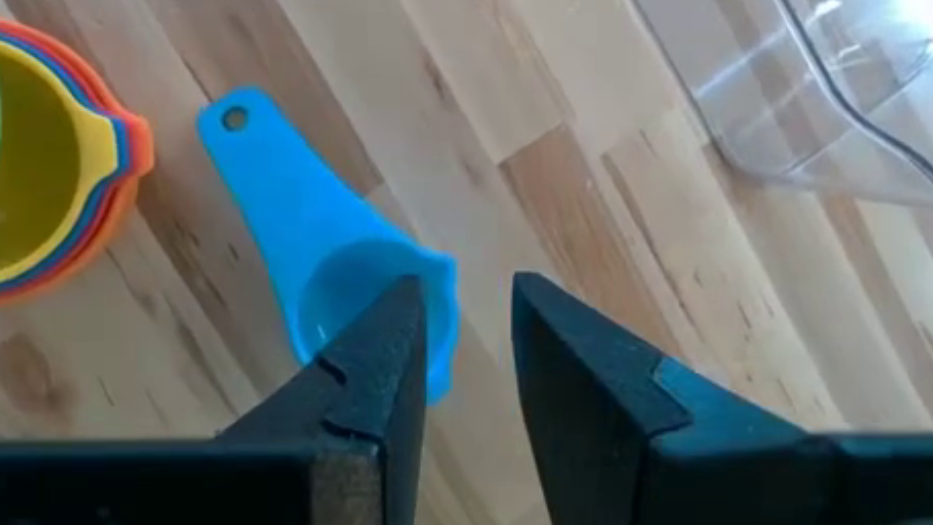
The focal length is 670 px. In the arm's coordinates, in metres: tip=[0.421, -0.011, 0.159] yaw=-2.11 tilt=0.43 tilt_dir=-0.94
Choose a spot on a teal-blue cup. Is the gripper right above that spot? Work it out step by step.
Teal-blue cup: pixel (329, 259)
Going straight down, the gripper lands at: (378, 249)
Error right in the picture ≈ -0.018 m
Error up in the picture ≈ -0.004 m
Picture right, in the arm's axes = (cos(yaw), sin(yaw)) = (cos(-2.11), sin(-2.11)) = (-0.513, -0.858)
Picture up, in the arm's axes = (-sin(yaw), cos(yaw)) = (0.858, -0.513)
Move = error right × picture right + error up × picture up = -0.018 × (-0.513, -0.858) + (-0.004) × (0.858, -0.513) = (0.006, 0.017) m
Goal = tip + move = (0.421, -0.011) + (0.006, 0.017) = (0.427, 0.006) m
Distance to move = √(0.006² + 0.017²) = 0.018 m
Lined up (within 0.02 m)? 0.018 < 0.02, so yes
